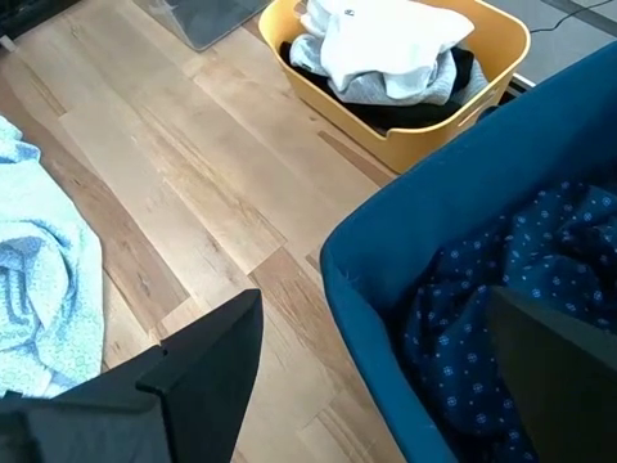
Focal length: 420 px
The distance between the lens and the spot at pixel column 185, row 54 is 49.3cm.
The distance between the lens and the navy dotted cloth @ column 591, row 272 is 20.5cm.
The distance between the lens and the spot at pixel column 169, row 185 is 40.9cm.
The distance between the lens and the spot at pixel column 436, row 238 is 25.4cm.
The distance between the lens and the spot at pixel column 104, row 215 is 40.5cm.
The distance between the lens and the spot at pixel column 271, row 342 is 32.3cm.
